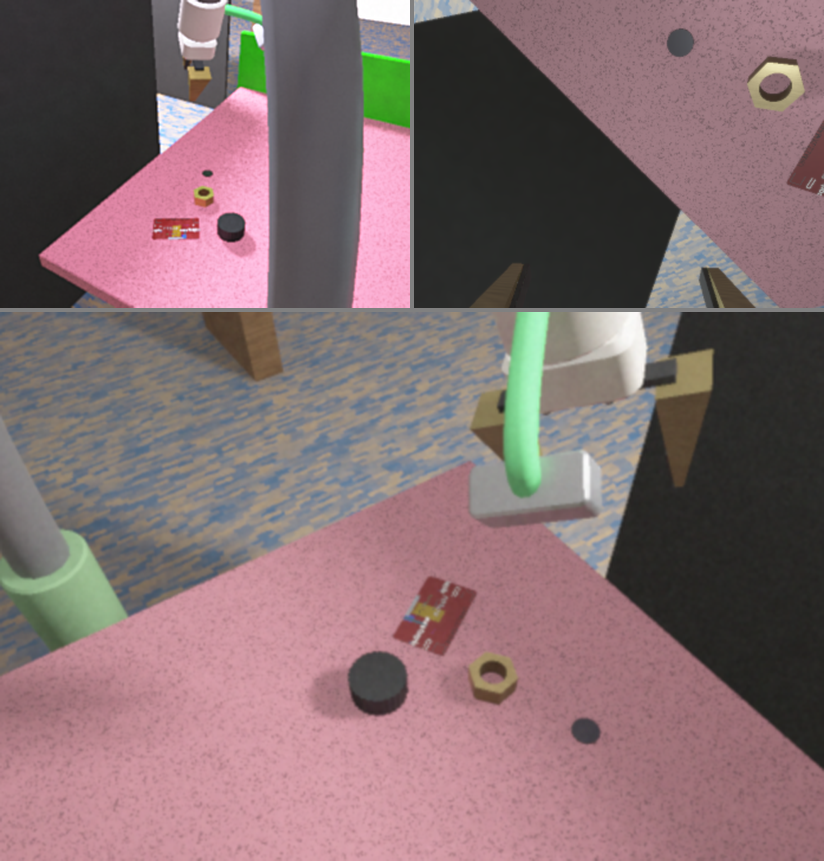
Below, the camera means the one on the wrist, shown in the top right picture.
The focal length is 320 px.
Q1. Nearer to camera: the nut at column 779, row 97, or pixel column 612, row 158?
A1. Going with the nut at column 779, row 97.

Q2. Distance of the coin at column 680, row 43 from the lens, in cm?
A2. 30.3 centimeters from the camera.

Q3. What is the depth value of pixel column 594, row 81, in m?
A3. The camera is 0.356 meters from pixel column 594, row 81.

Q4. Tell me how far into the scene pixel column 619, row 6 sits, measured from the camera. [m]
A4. The camera is 0.309 meters from pixel column 619, row 6.

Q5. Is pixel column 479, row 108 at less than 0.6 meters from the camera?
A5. no

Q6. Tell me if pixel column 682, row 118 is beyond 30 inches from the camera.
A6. no

